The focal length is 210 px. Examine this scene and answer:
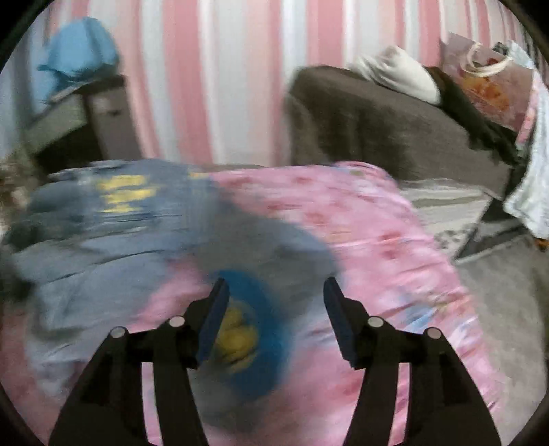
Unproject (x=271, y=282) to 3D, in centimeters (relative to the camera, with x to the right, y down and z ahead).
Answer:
(-0.3, 5.5, 20.5)

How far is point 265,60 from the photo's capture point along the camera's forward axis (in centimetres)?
57.7

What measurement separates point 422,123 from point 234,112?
63.3cm

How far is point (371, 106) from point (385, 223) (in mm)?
220

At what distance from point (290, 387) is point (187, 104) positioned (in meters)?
0.853

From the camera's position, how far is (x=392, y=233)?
0.253m

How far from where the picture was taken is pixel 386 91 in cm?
40.1

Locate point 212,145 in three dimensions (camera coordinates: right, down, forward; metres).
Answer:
(-0.248, -0.321, 0.782)

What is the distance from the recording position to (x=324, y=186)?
335mm

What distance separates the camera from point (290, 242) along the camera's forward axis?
245 mm

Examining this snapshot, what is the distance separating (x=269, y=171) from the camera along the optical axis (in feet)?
1.263

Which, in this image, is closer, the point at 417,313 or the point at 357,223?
the point at 417,313

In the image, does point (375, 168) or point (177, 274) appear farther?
point (375, 168)

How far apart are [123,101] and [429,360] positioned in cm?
94.8

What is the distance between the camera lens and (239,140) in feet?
2.566

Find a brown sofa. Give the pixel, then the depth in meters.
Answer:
(371,130), 0.335 meters

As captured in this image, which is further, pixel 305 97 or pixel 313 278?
pixel 305 97

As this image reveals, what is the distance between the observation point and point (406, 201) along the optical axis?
0.309 meters
